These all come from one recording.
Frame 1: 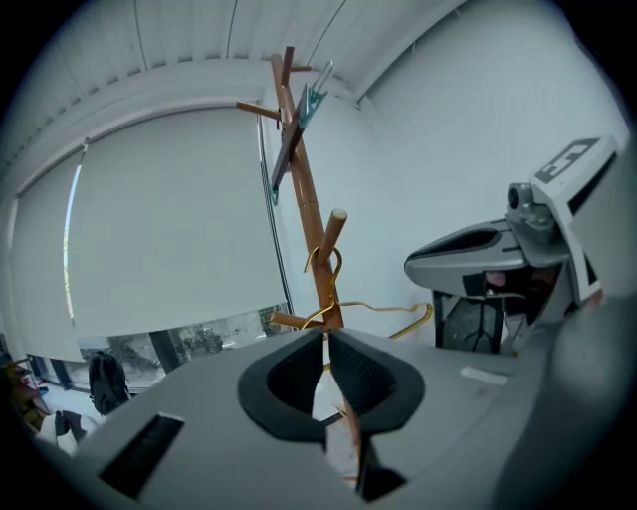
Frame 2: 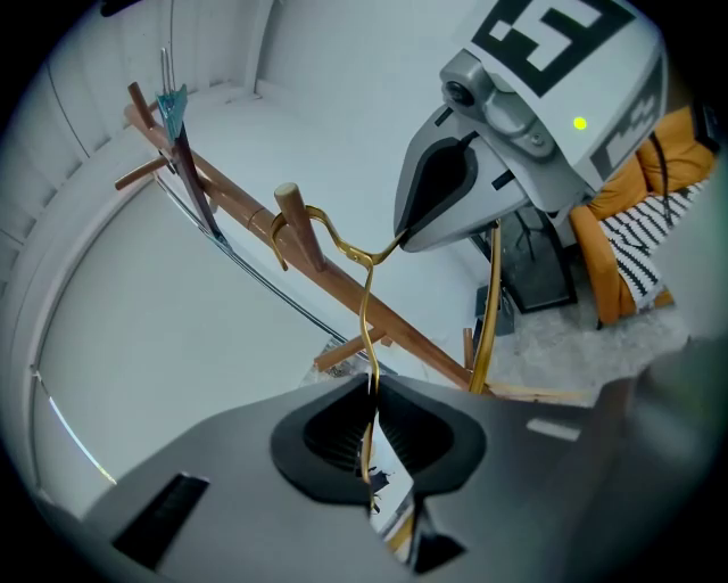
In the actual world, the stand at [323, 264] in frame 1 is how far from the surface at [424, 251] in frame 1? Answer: About 0.133 metres
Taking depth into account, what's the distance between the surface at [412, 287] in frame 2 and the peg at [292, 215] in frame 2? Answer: About 0.923 metres
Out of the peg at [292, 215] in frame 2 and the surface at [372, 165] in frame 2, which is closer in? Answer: The peg at [292, 215] in frame 2
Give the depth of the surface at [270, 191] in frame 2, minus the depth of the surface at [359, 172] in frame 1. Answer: -0.323 metres
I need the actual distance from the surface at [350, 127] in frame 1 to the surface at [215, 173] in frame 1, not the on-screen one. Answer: About 1.174 metres
